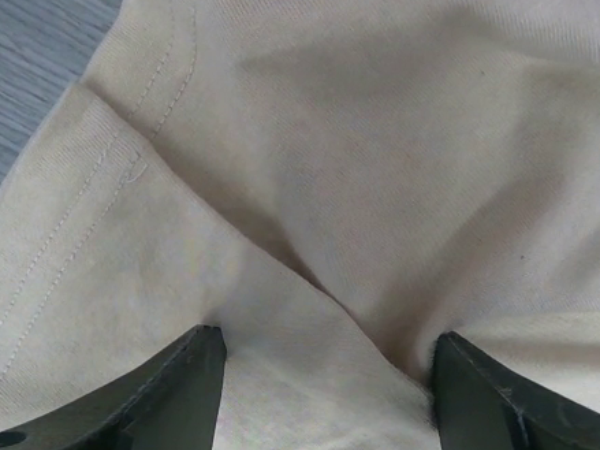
| TCP lateral offset to the tan cloth located at (341, 155) (millimetres) | 4 to the right |
| the tan cloth located at (341, 155) approach depth from the jaw tips (millimetres) | 27 |
